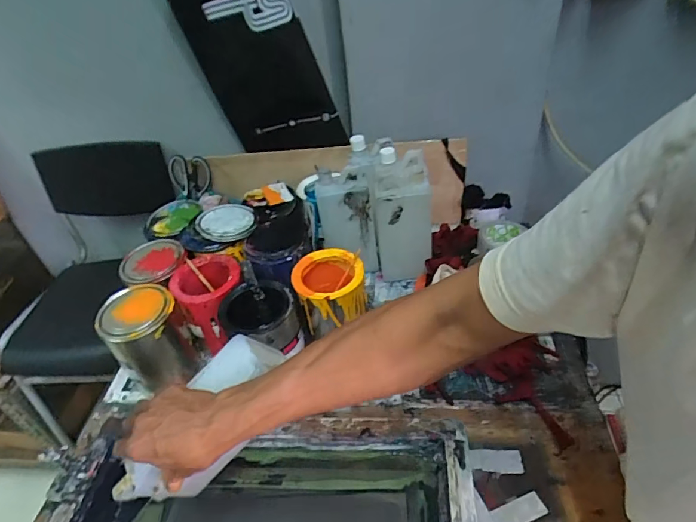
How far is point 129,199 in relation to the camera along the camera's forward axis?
1045 millimetres

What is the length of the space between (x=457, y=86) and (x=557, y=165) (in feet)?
1.240

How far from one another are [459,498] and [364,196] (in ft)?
1.528

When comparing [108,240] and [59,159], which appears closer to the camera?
[59,159]

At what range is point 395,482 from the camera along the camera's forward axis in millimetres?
538

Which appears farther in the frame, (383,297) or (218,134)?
(218,134)

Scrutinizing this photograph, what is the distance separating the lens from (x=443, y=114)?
1211 mm

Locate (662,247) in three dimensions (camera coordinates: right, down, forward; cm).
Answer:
(19.0, -0.8, 26.5)

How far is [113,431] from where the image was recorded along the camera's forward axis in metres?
0.609

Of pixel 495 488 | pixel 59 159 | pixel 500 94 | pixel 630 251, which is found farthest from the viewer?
pixel 500 94

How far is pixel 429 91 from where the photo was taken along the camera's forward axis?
3.513ft

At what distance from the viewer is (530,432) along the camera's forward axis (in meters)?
0.586

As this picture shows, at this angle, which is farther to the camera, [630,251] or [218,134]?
[218,134]

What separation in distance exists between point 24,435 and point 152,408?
1.147 meters

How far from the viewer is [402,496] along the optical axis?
1.723 feet

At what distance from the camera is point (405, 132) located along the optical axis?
120.6 cm

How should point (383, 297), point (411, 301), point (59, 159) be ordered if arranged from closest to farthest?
1. point (411, 301)
2. point (383, 297)
3. point (59, 159)

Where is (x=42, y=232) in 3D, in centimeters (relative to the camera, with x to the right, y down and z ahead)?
(-77.7, -7.2, 111.1)

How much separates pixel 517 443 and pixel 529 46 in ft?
2.942

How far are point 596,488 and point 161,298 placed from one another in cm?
62.5

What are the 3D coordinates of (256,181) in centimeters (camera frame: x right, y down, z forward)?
(-19.1, -16.7, 91.6)

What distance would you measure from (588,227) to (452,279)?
125 millimetres

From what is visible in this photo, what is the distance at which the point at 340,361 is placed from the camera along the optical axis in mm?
408
